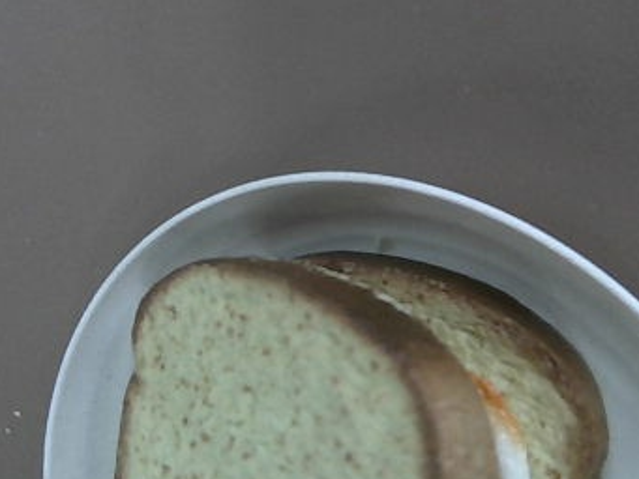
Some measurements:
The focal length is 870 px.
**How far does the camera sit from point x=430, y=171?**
21.4 cm

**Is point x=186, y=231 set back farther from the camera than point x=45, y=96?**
no

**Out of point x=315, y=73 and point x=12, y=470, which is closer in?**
point x=315, y=73

